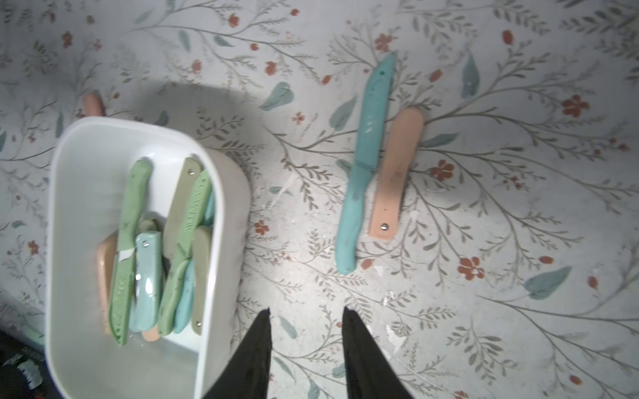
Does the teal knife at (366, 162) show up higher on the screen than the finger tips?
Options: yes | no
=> yes
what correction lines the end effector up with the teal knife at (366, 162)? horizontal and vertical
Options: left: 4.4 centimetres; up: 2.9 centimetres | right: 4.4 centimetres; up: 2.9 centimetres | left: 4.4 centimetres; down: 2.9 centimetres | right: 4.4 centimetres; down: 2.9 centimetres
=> right: 4.4 centimetres; up: 2.9 centimetres
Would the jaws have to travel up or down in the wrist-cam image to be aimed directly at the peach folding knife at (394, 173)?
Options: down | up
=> up
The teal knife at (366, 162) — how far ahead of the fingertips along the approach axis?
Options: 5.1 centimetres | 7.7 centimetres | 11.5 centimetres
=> 11.5 centimetres
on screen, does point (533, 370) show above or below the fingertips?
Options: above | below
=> below
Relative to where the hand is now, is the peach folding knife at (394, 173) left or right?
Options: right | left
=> right
